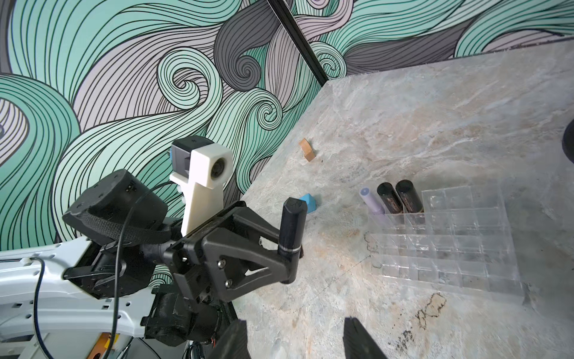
Depth estimate for the point at [208, 89], please. 59.1cm.
Estimate the real-world distance between the point at [523, 13] and the point at [412, 208]. 35.9cm.
What is the direct line distance between the point at [285, 107] and the point at [208, 89]? 27.1cm.
From this vantage point, how far off is the point at [367, 19]? 52.4cm.
is the point at [477, 139] more distant from the lens than the point at [285, 107]
Reply YES or NO. NO.
How far is the point at [477, 139] from the point at [367, 19]? 41.4cm.
